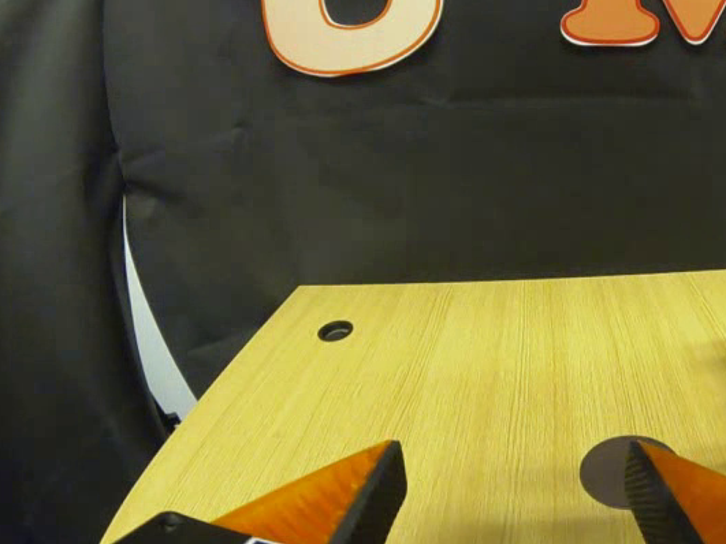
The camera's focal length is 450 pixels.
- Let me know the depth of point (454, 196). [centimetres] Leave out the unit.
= 62.7
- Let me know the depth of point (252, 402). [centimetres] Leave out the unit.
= 58.0
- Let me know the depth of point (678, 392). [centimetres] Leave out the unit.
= 39.1
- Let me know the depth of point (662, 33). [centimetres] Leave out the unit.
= 37.8
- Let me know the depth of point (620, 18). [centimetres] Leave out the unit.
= 38.8
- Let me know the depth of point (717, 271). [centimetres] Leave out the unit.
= 54.4
